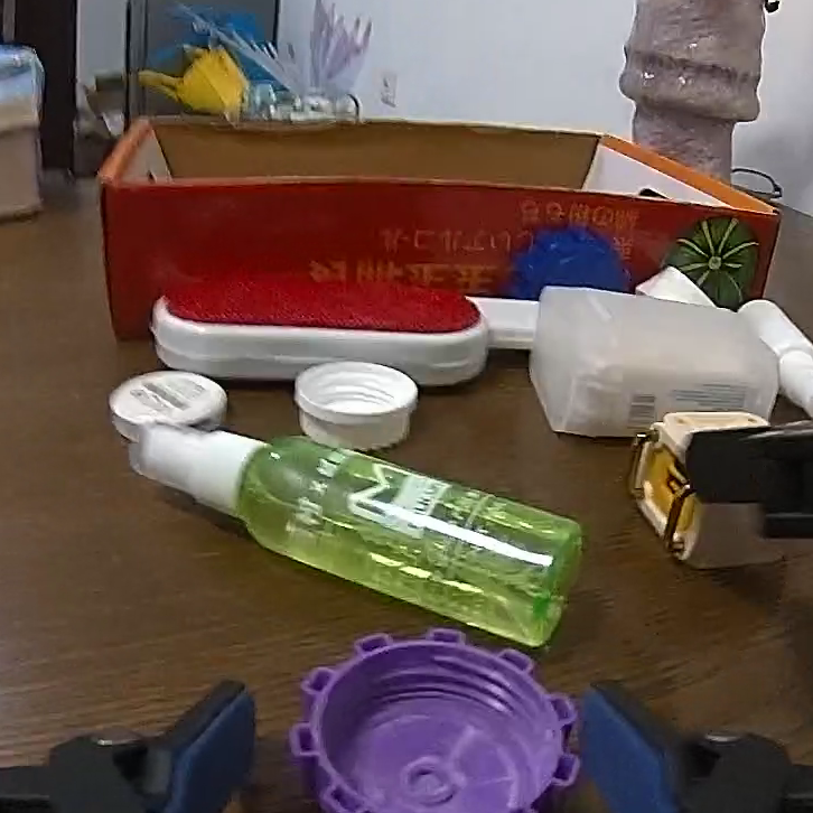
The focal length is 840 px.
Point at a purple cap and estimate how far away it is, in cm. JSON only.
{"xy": [435, 771], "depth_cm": 14.9}
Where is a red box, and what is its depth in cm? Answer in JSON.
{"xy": [438, 250], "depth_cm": 35.1}
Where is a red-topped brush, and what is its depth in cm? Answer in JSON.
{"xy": [320, 323], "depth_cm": 30.0}
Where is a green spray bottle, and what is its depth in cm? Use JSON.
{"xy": [382, 535], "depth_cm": 19.5}
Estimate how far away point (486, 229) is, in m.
0.35
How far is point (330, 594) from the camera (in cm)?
21.1
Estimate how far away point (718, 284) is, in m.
0.39
